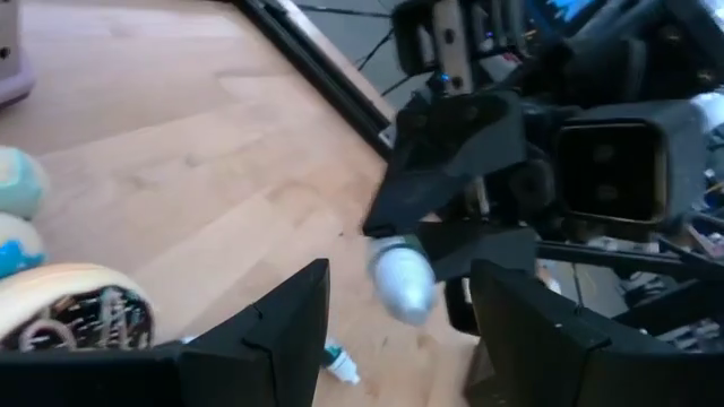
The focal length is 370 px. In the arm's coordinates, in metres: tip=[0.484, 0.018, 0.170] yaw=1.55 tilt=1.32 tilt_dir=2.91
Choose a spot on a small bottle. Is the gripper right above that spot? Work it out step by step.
Small bottle: at (337, 362)
Where the gripper would land: (398, 271)
Error right in the image ≈ 0.083 m (as if seen from straight overhead; perspective puts the point's pixel left of the landing spot)
Error up in the image ≈ 0.061 m (as if seen from straight overhead; perspective puts the point's pixel below the landing spot)
Image right, in the arm's axes = (cos(yaw), sin(yaw)) = (cos(1.55), sin(1.55)) = (0.021, 1.000)
Image up, in the arm's axes = (-sin(yaw), cos(yaw)) = (-1.000, 0.021)
Move = error right × image right + error up × image up = 0.083 × (0.021, 1.000) + 0.061 × (-1.000, 0.021) = (-0.059, 0.084) m
Target = tip + move = (0.484, 0.018) + (-0.059, 0.084) = (0.425, 0.102) m
Length of the move = √((-0.059)² + 0.084²) = 0.103 m
Lined up (within 0.02 m)? 0.103 ≥ 0.02, so no
